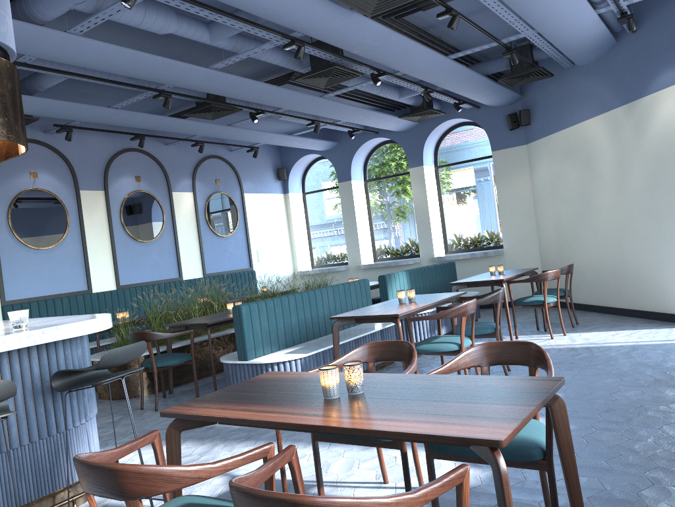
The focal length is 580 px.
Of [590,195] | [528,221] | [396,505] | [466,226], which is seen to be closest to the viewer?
[396,505]

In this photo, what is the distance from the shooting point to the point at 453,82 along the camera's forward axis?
7.89m

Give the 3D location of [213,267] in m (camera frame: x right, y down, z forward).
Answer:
(-2.27, 0.26, 10.69)

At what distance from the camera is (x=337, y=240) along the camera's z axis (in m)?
12.5

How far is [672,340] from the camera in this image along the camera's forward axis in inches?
234

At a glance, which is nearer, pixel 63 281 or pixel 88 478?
pixel 88 478

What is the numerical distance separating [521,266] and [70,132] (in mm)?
7253

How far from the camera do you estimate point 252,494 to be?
1.36m

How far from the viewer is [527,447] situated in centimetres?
230

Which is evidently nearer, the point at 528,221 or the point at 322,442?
the point at 322,442

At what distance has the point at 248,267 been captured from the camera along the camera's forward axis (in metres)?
11.5

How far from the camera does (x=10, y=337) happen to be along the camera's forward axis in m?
3.01

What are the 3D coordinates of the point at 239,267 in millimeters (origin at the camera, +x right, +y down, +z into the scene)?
(-1883, 260, 11246)

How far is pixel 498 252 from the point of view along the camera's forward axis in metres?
9.90

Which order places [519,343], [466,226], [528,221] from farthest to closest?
[466,226]
[528,221]
[519,343]

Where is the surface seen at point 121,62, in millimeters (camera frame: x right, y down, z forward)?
(-2097, -1854, 5680)

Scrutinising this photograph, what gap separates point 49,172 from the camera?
8.30 metres

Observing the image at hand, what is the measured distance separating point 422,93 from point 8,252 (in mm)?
6034

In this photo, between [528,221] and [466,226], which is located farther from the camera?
[466,226]

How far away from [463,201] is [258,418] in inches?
365

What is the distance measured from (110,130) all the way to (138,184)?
1183 mm

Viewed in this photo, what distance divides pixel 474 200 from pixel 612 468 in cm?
802

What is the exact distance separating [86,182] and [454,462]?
731cm
